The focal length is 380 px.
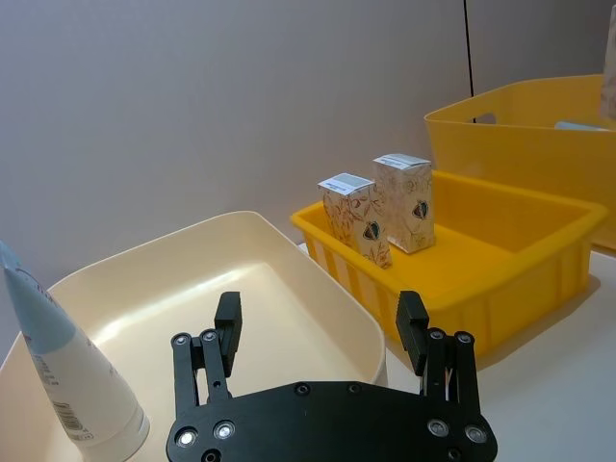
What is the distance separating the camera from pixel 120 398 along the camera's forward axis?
268mm

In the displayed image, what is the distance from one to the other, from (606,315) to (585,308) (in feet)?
0.044

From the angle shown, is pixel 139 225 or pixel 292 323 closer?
pixel 292 323

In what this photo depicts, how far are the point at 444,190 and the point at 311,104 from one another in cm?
19.5

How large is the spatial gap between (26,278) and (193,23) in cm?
31.5

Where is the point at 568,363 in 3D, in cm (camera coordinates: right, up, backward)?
(17.9, -8.9, -25.6)

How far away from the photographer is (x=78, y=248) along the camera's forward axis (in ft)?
1.404

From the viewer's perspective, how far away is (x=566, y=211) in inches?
12.04

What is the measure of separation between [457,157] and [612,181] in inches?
7.02

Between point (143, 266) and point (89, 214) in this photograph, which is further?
point (143, 266)

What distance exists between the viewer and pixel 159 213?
1.477 ft

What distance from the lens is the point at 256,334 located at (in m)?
0.370

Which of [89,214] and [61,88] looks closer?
[61,88]

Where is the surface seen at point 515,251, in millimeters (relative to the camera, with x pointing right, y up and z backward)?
(206, -19, -373)

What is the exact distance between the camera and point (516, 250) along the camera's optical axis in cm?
37.1

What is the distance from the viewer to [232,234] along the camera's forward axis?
0.476 meters

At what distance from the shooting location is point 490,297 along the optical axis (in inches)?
9.74

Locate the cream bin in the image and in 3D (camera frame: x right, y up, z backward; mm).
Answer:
(318, 297), at (9, -56, -324)
